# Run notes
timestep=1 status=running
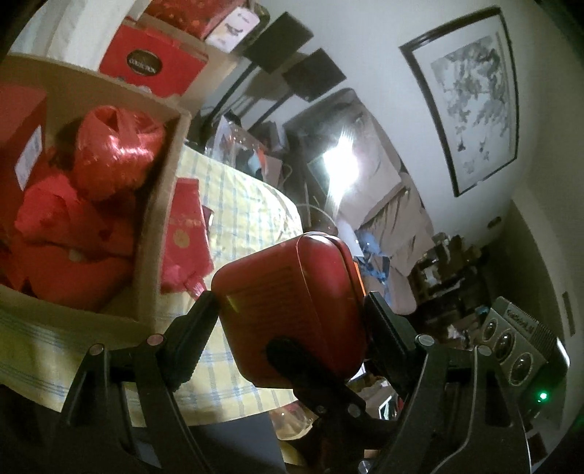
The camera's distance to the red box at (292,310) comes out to 3.7 in.
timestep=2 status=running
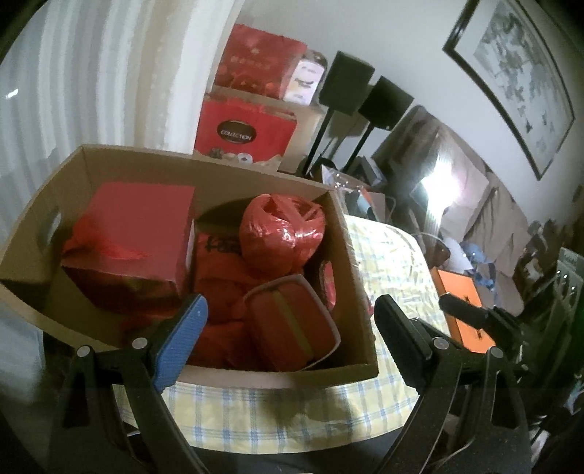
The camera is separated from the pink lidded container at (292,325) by 7.1 in.
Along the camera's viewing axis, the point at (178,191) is 8.5 in out.
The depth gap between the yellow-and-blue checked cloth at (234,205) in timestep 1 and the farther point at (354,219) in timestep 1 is 34.9 in.
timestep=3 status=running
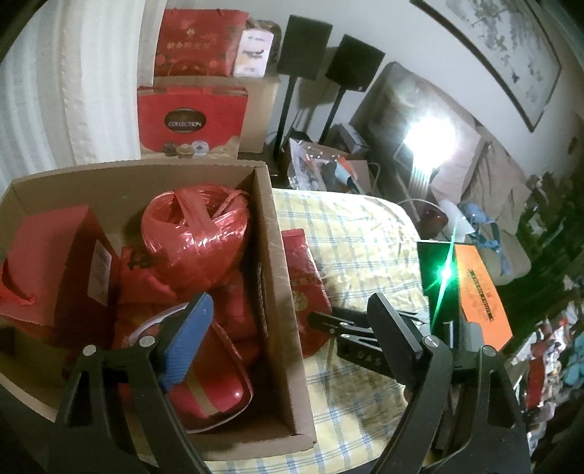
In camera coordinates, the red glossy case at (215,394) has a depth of 4.2 in.
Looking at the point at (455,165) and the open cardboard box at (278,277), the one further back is the point at (455,165).
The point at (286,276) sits 5.9 in from the camera.
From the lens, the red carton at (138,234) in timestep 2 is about 6.6 in away.
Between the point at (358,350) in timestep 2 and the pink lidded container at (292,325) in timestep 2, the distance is 2.5 in.
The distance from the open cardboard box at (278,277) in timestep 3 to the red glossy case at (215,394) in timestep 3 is 3.5 in.
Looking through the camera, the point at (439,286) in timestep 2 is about 17.4 in away.
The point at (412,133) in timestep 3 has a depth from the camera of 23.5 in.
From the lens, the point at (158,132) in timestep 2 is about 12.0 in away.
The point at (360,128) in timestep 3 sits 39.6 in from the camera.
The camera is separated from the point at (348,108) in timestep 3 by 39.4 in.
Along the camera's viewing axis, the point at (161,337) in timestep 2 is 2.8 in out.
